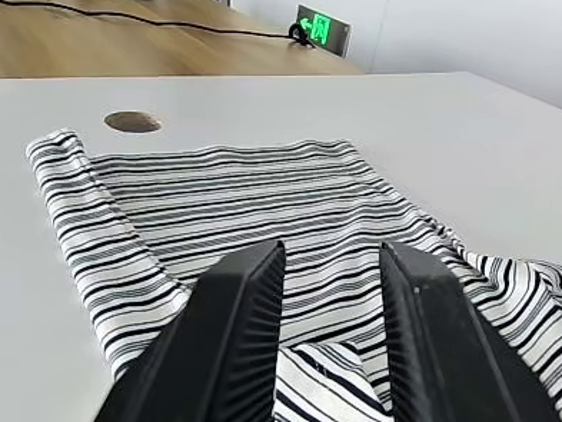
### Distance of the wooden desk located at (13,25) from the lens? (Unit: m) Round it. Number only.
0.62

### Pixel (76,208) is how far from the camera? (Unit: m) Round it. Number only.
0.30

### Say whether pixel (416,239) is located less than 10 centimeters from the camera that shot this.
No

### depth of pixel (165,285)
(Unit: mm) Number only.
255

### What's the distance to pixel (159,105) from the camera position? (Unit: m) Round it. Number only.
0.47

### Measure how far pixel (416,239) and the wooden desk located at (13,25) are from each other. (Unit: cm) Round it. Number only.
59

